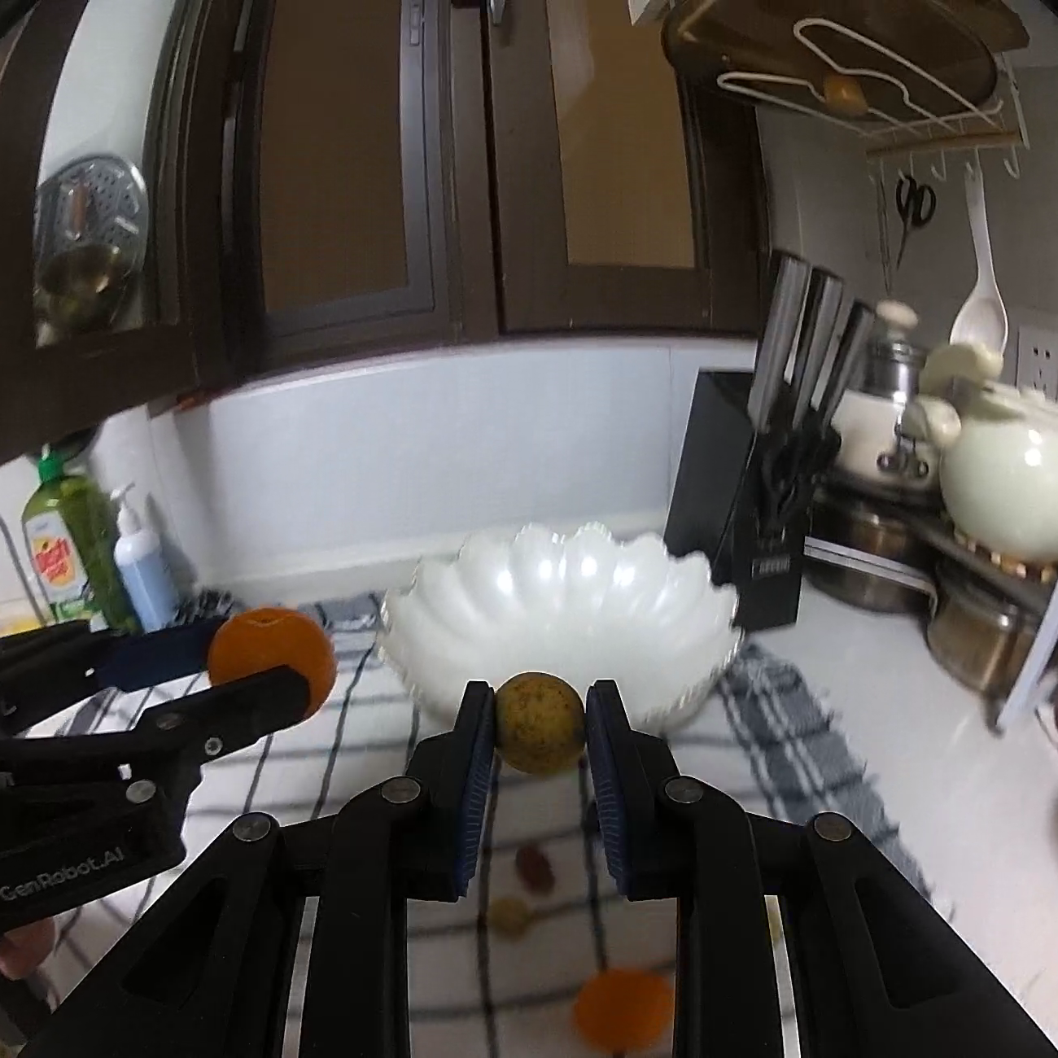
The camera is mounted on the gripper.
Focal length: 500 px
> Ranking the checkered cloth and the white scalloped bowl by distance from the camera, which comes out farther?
The white scalloped bowl.
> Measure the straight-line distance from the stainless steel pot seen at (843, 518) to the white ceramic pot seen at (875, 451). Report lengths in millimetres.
77 millimeters.
